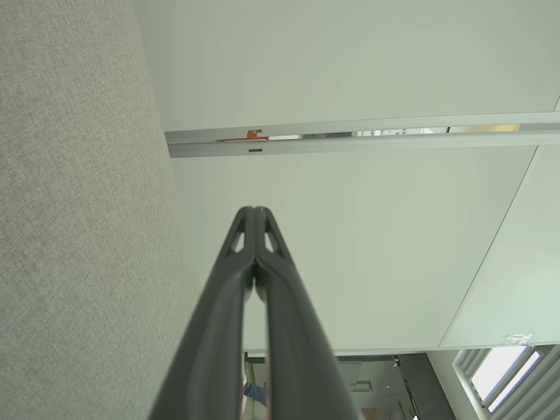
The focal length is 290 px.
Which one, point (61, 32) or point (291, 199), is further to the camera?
point (291, 199)

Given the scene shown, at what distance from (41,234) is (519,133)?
926mm

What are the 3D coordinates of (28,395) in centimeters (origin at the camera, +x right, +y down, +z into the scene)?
(-15.7, 11.8, 15.7)

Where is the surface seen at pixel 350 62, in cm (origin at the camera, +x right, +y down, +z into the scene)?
(15.9, -33.4, 65.1)

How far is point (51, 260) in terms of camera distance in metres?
0.175

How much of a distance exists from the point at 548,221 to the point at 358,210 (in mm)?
545

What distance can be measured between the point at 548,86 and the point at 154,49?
0.896 meters

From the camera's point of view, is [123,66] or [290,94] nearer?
[123,66]

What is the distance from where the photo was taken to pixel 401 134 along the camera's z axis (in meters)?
0.738

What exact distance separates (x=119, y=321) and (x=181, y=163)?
580 mm

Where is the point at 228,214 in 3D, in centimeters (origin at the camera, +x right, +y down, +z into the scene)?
(-15.8, 1.3, 86.5)

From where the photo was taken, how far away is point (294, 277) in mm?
75

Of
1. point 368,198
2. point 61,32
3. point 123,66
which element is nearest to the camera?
point 61,32

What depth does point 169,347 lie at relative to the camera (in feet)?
1.238

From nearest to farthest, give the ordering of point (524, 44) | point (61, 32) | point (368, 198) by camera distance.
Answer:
point (61, 32) < point (524, 44) < point (368, 198)

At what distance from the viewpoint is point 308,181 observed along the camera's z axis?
2.690 feet

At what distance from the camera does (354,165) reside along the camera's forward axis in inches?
31.23

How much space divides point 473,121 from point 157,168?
722 millimetres

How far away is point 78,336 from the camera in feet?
0.661

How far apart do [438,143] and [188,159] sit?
2.105 feet

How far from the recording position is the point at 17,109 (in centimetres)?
15.0

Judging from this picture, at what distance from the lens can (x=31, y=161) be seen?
6.32 inches

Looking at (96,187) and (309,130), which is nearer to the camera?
(96,187)
